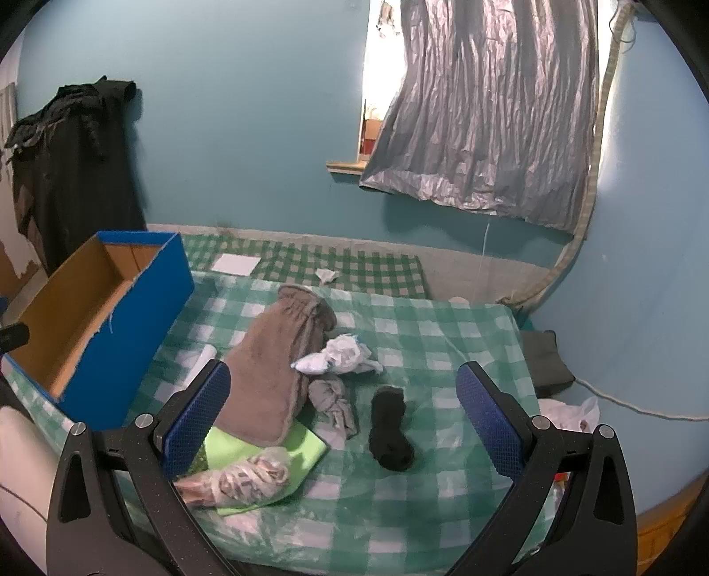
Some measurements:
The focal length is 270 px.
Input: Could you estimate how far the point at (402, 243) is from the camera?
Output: Approximately 1.116 meters.
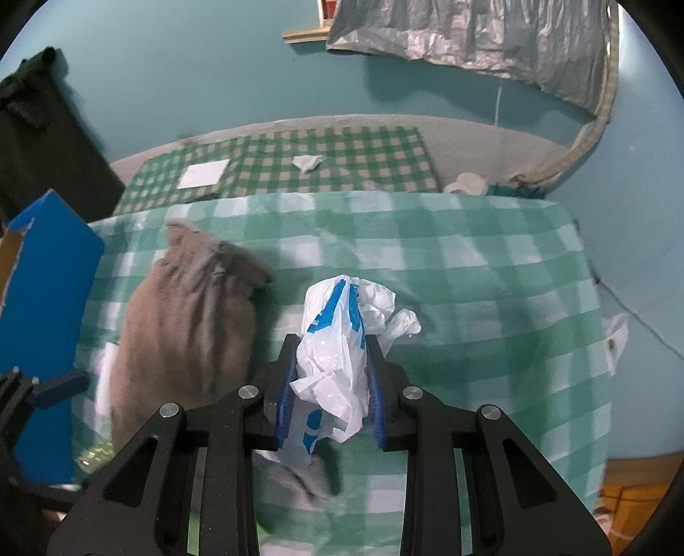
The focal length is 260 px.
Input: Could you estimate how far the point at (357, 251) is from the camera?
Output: Approximately 0.207 meters.
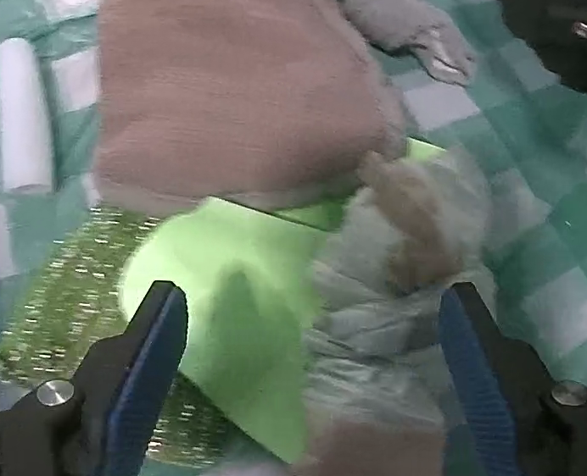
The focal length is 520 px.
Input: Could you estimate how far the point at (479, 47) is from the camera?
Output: Approximately 0.239 meters.
